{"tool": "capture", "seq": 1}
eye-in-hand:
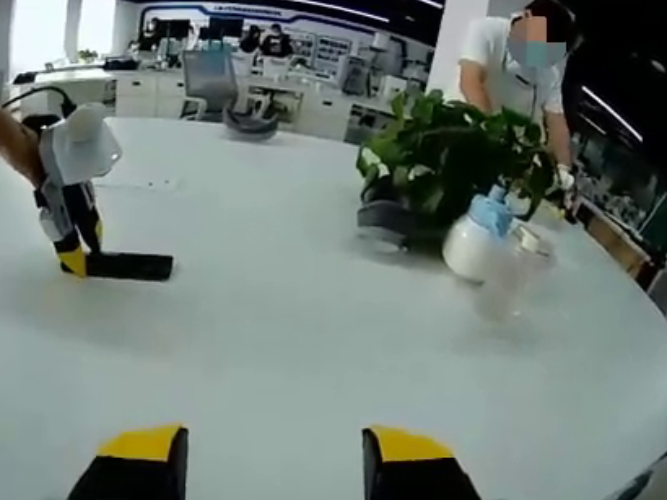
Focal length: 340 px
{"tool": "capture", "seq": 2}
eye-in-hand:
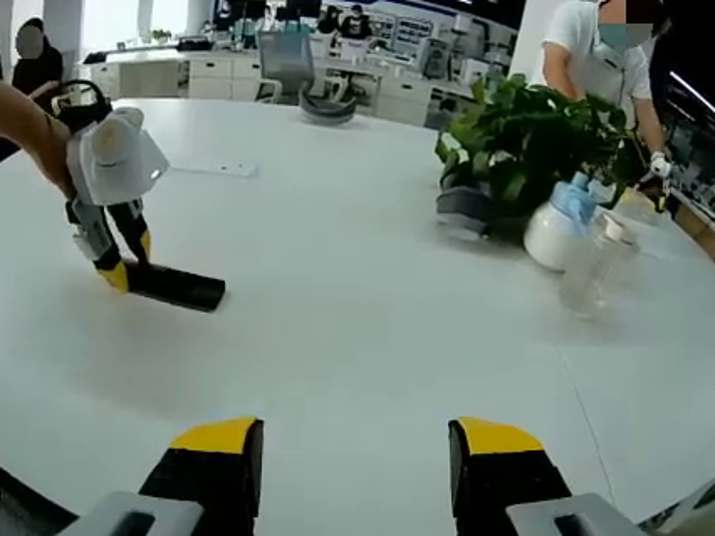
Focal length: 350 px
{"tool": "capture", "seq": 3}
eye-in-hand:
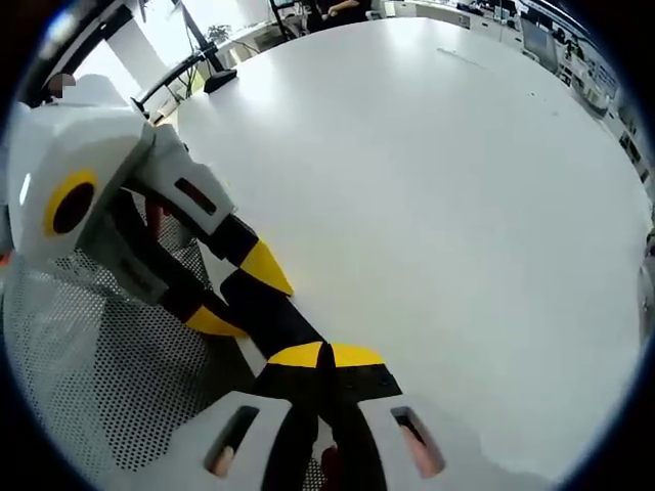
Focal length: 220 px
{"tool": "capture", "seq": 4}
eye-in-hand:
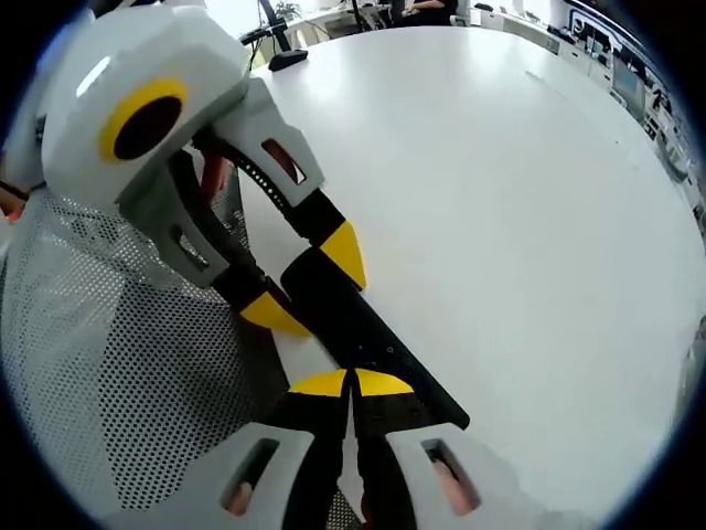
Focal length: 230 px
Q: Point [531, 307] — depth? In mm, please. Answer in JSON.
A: {"estimate_mm": 123}
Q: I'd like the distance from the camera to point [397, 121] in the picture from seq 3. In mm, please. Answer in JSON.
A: {"estimate_mm": 200}
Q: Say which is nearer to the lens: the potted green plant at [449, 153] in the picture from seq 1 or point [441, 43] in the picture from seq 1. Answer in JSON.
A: {"estimate": "potted green plant at [449, 153] in the picture from seq 1"}
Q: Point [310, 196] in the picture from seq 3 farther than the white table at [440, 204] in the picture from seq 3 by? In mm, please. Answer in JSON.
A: {"estimate_mm": 30}
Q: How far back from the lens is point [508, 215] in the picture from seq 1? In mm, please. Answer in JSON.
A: {"estimate_mm": 493}
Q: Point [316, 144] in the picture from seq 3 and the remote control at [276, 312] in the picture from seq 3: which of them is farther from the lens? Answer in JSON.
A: {"estimate": "point [316, 144] in the picture from seq 3"}
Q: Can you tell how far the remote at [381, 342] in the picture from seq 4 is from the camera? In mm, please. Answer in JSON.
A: {"estimate_mm": 130}
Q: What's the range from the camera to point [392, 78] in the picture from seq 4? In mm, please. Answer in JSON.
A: {"estimate_mm": 266}
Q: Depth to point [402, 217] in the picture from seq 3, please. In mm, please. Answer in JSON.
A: {"estimate_mm": 158}
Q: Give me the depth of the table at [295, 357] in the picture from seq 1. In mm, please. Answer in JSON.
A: {"estimate_mm": 331}
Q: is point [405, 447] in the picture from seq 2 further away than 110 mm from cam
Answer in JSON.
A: {"estimate": true}
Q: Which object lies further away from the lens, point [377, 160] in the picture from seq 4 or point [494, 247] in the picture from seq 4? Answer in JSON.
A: {"estimate": "point [377, 160] in the picture from seq 4"}
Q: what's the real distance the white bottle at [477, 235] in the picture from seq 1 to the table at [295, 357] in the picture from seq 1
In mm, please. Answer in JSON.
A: {"estimate_mm": 347}
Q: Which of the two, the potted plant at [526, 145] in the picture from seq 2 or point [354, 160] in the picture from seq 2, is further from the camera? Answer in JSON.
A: {"estimate": "point [354, 160] in the picture from seq 2"}
